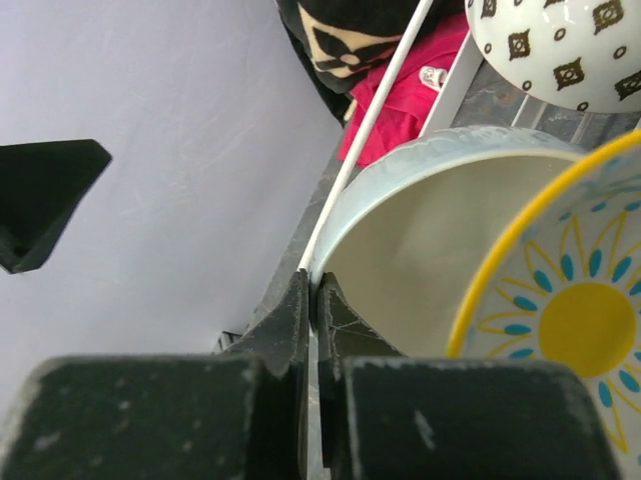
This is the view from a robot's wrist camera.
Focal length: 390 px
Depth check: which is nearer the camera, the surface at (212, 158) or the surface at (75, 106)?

the surface at (75, 106)

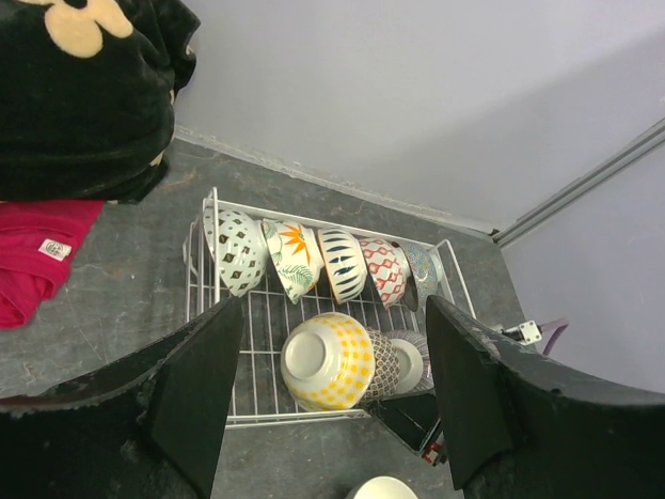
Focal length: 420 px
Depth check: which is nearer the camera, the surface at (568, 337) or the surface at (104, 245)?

the surface at (104, 245)

